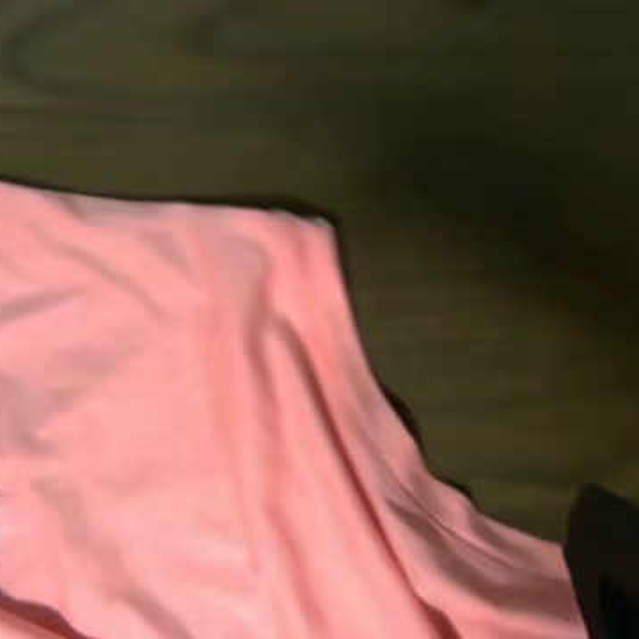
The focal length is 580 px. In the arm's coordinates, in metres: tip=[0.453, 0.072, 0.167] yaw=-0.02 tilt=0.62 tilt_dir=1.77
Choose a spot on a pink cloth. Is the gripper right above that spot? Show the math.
Pink cloth: pixel (91, 348)
Spot straight below the gripper: (340, 460)
Error right in the image ~ -0.123 m
Error up in the image ~ 0.053 m
Image right, in the arm's axes = (cos(yaw), sin(yaw)) = (cos(-0.02), sin(-0.02)) = (1.000, -0.020)
Image up, in the arm's axes = (-sin(yaw), cos(yaw)) = (0.020, 1.000)
Move = error right * image right + error up * image up = -0.123 * (1.000, -0.020) + 0.053 * (0.020, 1.000) = (-0.122, 0.055) m
Target = tip + move = (0.453, 0.072) + (-0.122, 0.055) = (0.331, 0.127) m
Distance to move = sqrt((-0.122)**2 + 0.055**2) = 0.134 m
Lined up (within 0.02 m)? 0.134 >= 0.02, so no
